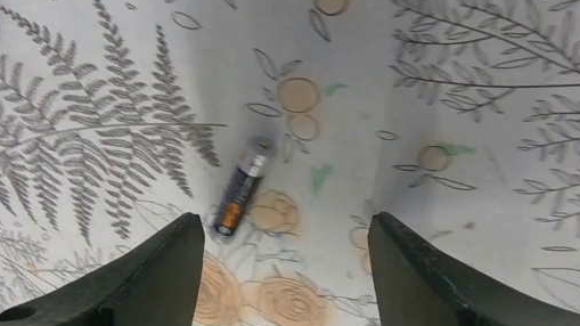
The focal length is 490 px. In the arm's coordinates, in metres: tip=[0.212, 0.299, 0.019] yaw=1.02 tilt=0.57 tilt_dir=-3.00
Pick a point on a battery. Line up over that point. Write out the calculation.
Battery: pixel (258, 153)
Spot straight below the gripper: (303, 201)
Gap right in the image ≈ -0.015 m
Gap up in the image ≈ 0.015 m
Image right, in the arm's axes = (cos(yaw), sin(yaw)) = (cos(1.02), sin(1.02)) = (0.523, 0.852)
Image up, in the arm's axes = (-sin(yaw), cos(yaw)) = (-0.852, 0.523)
Move = gap right * image right + gap up * image up = -0.015 * (0.523, 0.852) + 0.015 * (-0.852, 0.523) = (-0.021, -0.005) m
Goal = tip + move = (0.212, 0.299) + (-0.021, -0.005) = (0.191, 0.294) m
Distance to move = sqrt((-0.021)^2 + (-0.005)^2) = 0.022 m
Already lined up (within 0.02 m)? 0.022 >= 0.02, so no
